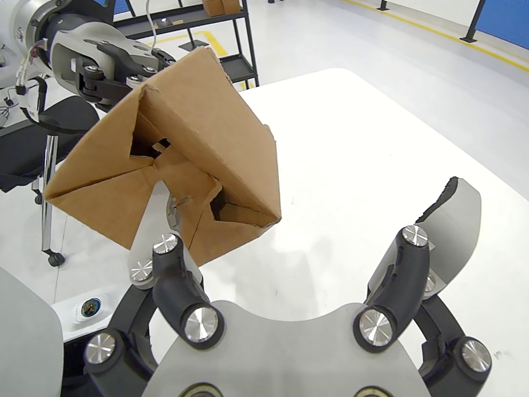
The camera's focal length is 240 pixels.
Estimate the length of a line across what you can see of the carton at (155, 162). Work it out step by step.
Actual span ≈ 9.7 cm
Edges: (115, 107), (223, 253)
Span in pixels = √((223 − 115)² + (253 − 107)²) = 182 px
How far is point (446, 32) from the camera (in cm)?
245.3
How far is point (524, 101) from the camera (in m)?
1.558
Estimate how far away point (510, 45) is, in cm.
201.2
